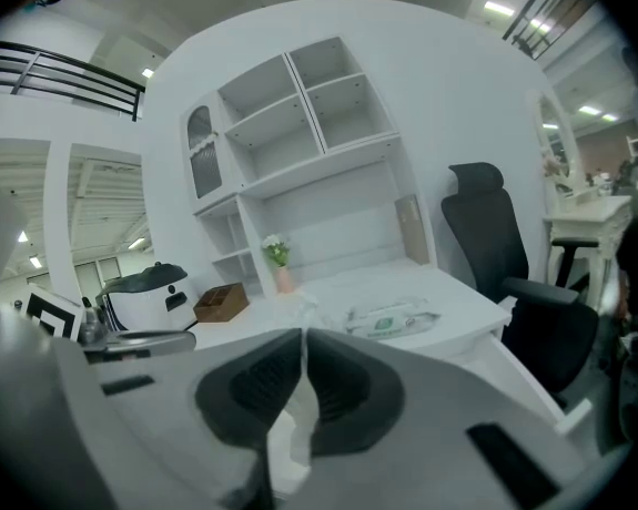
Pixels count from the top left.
Depth to the spot at (295, 292), please. 74.6 cm
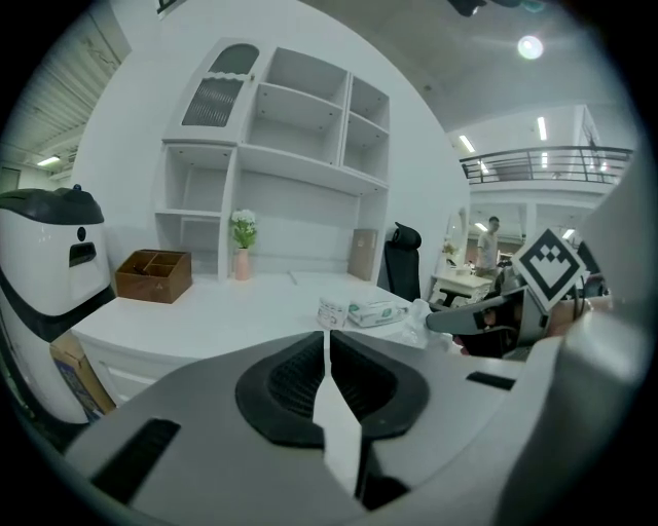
Depth to the spot at (377, 209), please. 77.5 cm
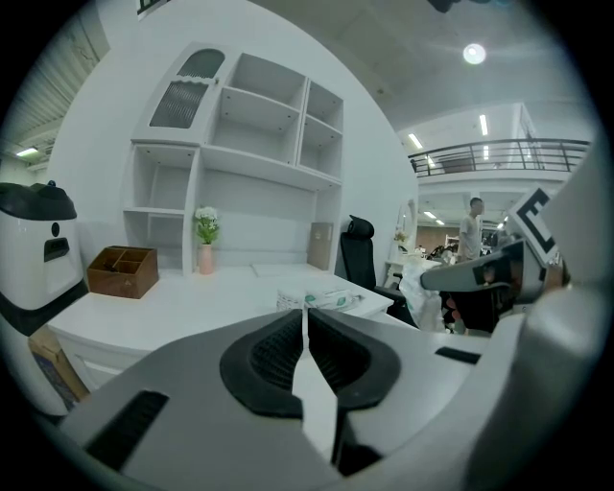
Depth to the spot at (338, 116), please. 73.6 cm
